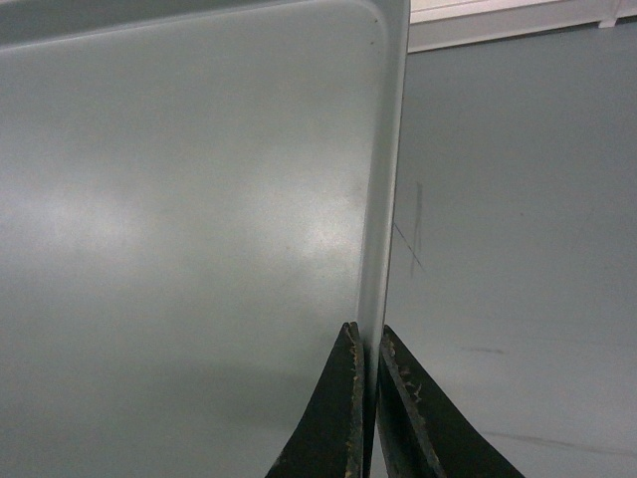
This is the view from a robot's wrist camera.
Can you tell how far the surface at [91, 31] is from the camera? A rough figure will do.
0.17m
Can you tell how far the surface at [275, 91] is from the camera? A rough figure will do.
0.14m
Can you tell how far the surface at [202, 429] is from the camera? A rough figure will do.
0.11m
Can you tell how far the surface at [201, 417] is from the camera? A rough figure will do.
0.11m
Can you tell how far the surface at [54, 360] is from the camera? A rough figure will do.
0.13m
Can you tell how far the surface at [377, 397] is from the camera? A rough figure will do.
0.09m
